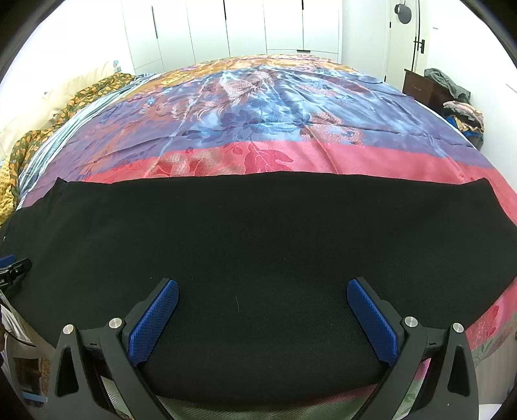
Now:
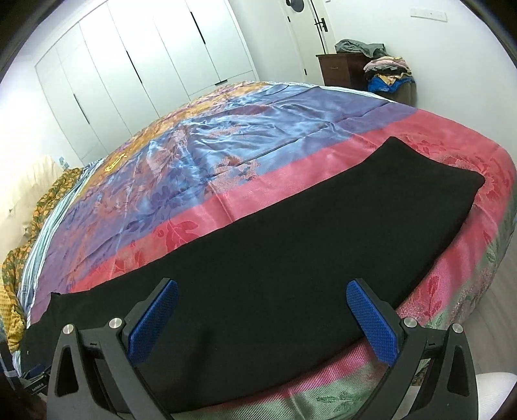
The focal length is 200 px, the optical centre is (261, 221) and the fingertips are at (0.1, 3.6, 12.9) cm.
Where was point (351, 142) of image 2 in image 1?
[447, 162]
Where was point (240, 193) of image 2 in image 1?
[345, 150]
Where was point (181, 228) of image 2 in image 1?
[269, 155]
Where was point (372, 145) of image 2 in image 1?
[462, 175]
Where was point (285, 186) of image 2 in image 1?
[392, 167]
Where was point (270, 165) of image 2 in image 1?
[375, 141]
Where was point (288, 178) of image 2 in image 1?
[394, 161]
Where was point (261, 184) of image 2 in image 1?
[368, 154]
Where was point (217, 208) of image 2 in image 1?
[318, 153]
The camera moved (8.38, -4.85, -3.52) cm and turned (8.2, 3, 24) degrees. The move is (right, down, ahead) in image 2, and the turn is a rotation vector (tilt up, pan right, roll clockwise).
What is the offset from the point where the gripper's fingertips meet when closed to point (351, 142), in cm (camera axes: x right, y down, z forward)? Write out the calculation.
Match in image 1: (447, 162)
Lens distortion: too large to triangulate
Estimated depth ≈ 26.7 cm
Right of the camera ≈ 13.8 cm
Down from the camera ≈ -12.1 cm
Offset = (right, down, depth) − fingertips = (13.8, -12.1, 26.7) − (0.1, 3.6, 12.9) = (13.7, -15.7, 13.8) cm
If I closed now, would that point be between the fingertips? no
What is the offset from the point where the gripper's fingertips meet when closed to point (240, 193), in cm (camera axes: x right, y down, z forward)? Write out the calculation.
Match in image 1: (345, 150)
Lens distortion: too large to triangulate
Estimated depth ≈ 27.1 cm
Right of the camera = (x − centre x) × depth ÷ focal length = (240 − 261) × 27.1 ÷ 200 = -2.8 cm
Down from the camera = (y − centre y) × depth ÷ focal length = (193 − 221) × 27.1 ÷ 200 = -3.8 cm
Offset = (right, down, depth) − fingertips = (-2.8, -3.8, 27.1) − (0.1, 3.6, 12.9) = (-2.9, -7.4, 14.2) cm
If I closed now, would that point be between the fingertips? no
